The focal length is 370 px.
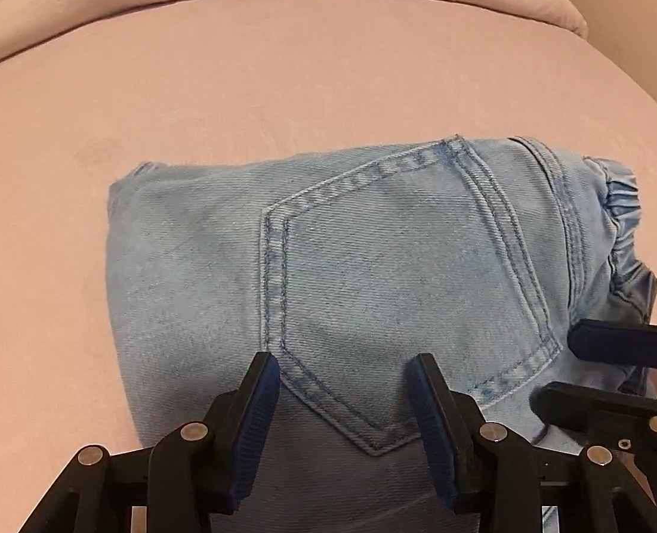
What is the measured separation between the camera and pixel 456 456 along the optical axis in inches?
2.64

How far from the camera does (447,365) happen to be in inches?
4.70

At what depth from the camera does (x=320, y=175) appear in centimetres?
13.6

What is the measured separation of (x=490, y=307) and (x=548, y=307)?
29 millimetres

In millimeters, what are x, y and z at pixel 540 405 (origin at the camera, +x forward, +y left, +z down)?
(126, -88, 59)

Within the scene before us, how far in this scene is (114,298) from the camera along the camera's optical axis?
13.6 centimetres

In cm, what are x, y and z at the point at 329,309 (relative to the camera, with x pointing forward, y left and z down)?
(12.1, 0.0, 1.4)

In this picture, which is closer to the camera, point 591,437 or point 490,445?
point 490,445

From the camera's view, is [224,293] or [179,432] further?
[224,293]

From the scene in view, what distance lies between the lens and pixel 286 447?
0.362 ft

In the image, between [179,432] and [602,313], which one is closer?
[179,432]

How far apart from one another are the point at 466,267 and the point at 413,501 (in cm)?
8.5

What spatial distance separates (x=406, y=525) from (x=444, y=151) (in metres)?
0.138

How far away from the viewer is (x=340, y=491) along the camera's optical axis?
0.106 m

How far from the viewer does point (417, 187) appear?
130 mm

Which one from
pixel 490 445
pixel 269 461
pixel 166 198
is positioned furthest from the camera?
pixel 166 198

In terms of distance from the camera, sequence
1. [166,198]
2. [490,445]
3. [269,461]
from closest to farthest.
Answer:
1. [490,445]
2. [269,461]
3. [166,198]

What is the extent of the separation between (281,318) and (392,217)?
5.2 centimetres

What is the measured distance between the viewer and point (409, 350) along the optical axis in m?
0.119

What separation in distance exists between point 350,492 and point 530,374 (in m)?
0.083

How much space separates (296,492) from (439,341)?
0.072 meters

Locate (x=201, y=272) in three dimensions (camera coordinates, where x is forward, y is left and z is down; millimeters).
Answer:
(132, 48, 2)

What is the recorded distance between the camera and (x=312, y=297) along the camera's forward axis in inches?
4.82
